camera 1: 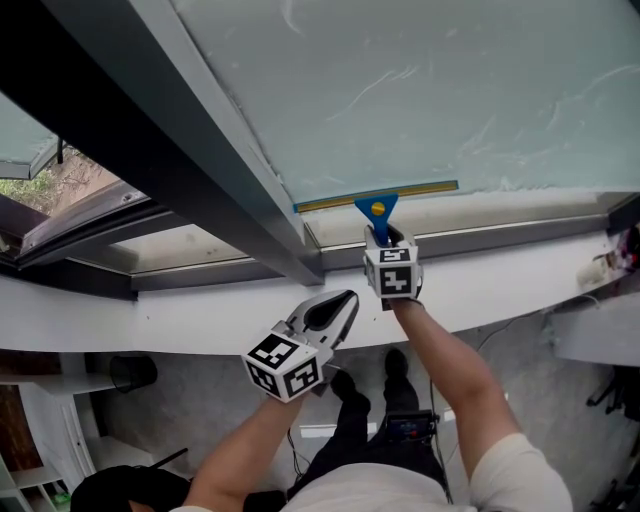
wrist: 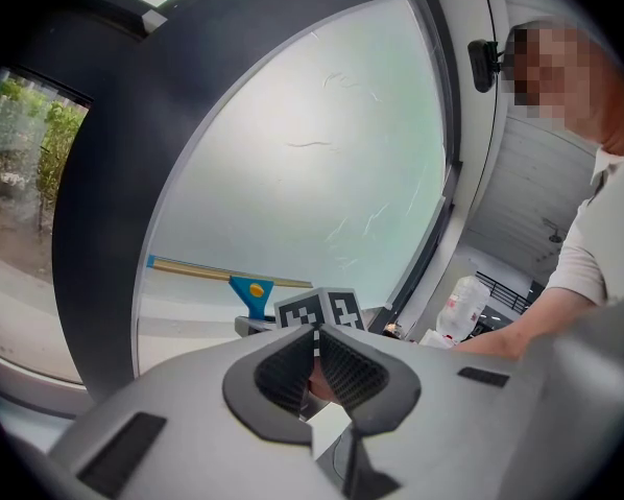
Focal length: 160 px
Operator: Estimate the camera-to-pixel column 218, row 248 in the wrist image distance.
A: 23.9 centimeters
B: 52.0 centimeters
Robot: A
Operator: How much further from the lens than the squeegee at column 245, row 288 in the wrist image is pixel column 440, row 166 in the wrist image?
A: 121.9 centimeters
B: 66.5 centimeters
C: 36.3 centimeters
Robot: B
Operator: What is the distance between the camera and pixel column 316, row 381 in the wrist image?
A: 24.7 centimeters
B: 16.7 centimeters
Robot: B
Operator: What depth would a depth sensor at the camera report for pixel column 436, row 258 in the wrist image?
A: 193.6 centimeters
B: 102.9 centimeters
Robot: A
